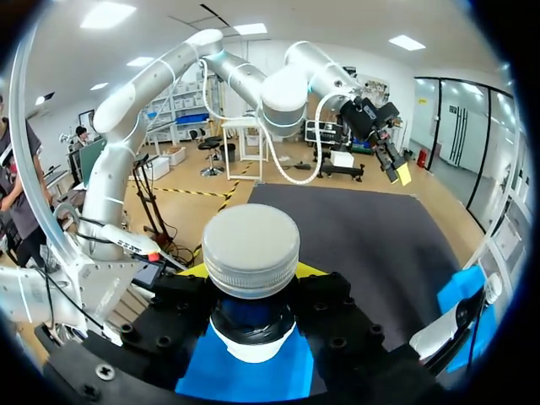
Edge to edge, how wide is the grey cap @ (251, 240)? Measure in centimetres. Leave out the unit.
4
